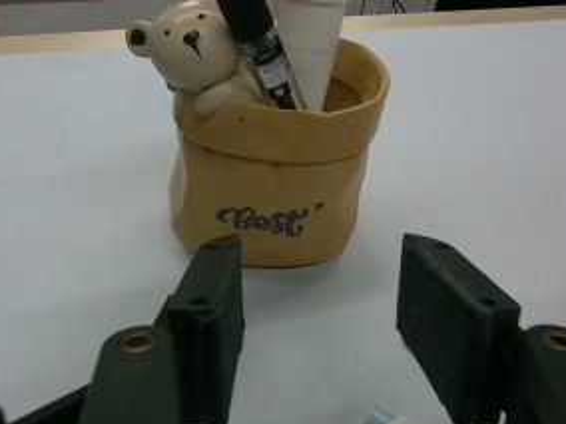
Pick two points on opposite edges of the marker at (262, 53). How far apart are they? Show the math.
Real size ≈ 1.1 cm
Opposite edges: (248, 60), (282, 44)
Size in the image = √((282 − 248)² + (60 − 44)²) = 38 px
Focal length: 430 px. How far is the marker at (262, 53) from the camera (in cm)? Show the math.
Distance from the camera = focal length × real size / size in the image = 430 × 1.1 / 38 = 12.4 cm
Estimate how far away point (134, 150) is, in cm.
24.7
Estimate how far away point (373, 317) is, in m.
0.18
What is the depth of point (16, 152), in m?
0.24
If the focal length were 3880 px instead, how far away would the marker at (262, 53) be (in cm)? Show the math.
Distance from the camera = focal length × real size / size in the image = 3880 × 1.1 / 38 = 112.3 cm
